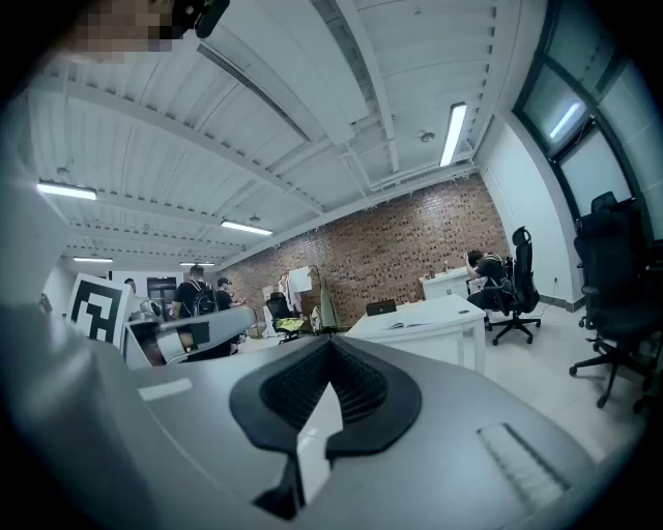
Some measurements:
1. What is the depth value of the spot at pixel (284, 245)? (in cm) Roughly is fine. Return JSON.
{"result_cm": 390}
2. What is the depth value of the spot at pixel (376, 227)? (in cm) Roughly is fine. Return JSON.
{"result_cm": 292}
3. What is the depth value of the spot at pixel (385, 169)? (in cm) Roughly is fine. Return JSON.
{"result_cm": 250}
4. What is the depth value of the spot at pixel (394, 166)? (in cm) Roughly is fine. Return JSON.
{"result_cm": 220}
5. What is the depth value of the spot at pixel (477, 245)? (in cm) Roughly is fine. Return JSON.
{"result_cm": 212}
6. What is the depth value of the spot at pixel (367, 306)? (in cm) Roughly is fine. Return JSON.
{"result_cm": 126}
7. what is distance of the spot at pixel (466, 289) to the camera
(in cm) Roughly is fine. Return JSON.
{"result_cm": 184}
